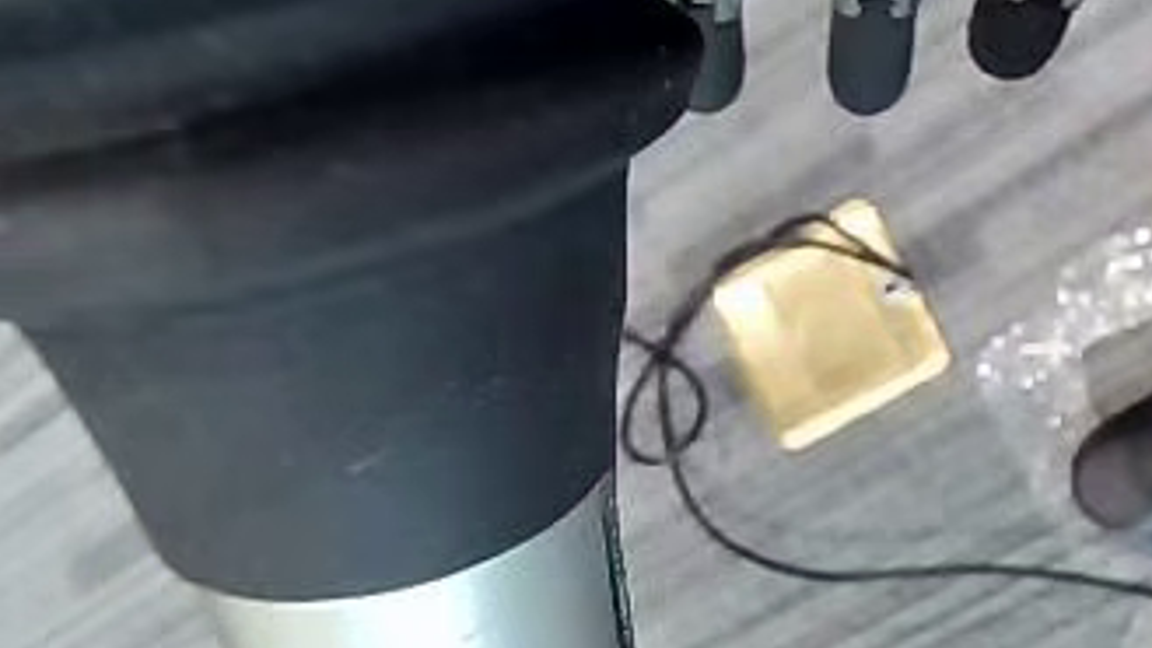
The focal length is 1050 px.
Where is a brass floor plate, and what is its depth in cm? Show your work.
Location: (828, 338)
Edges: (777, 240), (870, 413)
Size in pixels = √((870 − 777)² + (413 − 240)²) = 196 px
Actual size ≈ 11.7 cm
Distance from the camera = focal length × actual size / size in pixels = 1050 × 11.7 / 196 = 62.7 cm
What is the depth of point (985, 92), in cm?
62.8
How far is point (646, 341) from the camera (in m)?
0.673
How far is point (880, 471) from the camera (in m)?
0.614
